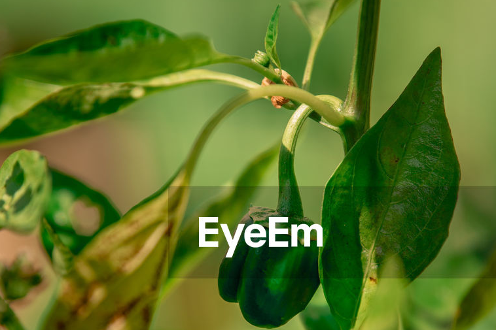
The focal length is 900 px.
- range the pepper fruit at 268,265 to the large oval leaf at 390,197: 4 centimeters
- dist the point at 349,214 to the point at 116,308: 7 centimeters
- the large oval leaf at 390,197 depth from viewpoint: 24 centimeters
- the pepper fruit at 268,265 depth value: 25 centimeters
